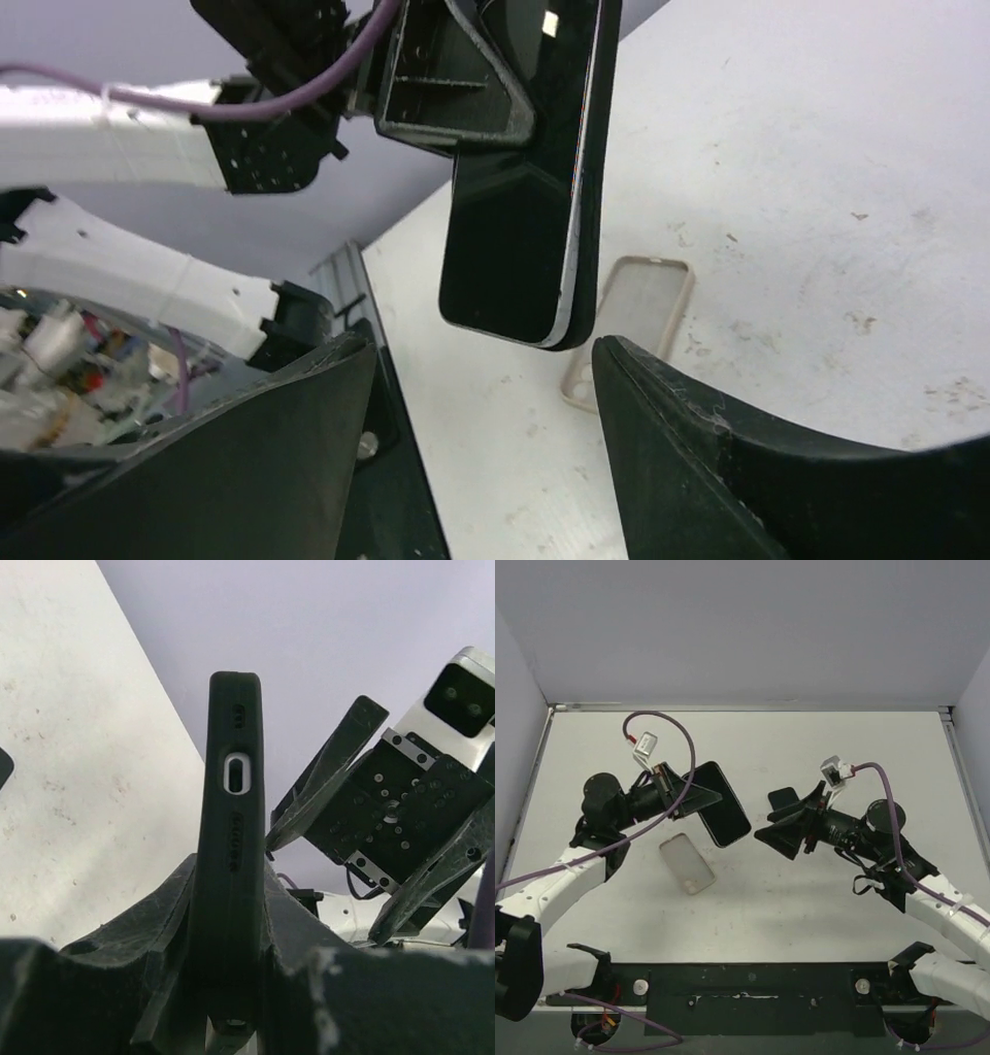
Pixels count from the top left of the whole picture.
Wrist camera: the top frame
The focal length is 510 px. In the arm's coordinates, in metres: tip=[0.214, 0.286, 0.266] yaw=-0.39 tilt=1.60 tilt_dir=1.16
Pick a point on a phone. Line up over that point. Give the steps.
Phone: at (513, 222)
Spot straight below the gripper: (704, 546)
Error right in the image ≈ 0.005 m (measured parallel to the ground, though from here the point appears left of the landing spot)
Error up in the image ≈ 0.064 m
Image right, in the arm's axes = (cos(yaw), sin(yaw)) = (cos(-0.39), sin(-0.39)) = (0.925, -0.380)
Image up, in the arm's axes = (-sin(yaw), cos(yaw)) = (0.380, 0.925)
Move = error right × image right + error up × image up = 0.005 × (0.925, -0.380) + 0.064 × (0.380, 0.925) = (0.029, 0.057) m
Goal = tip + move = (0.214, 0.286) + (0.029, 0.057) = (0.243, 0.343) m
Length of the move = √(0.029² + 0.057²) = 0.064 m
Lined up to begin with (within 0.02 m)? 0.064 ≥ 0.02, so no
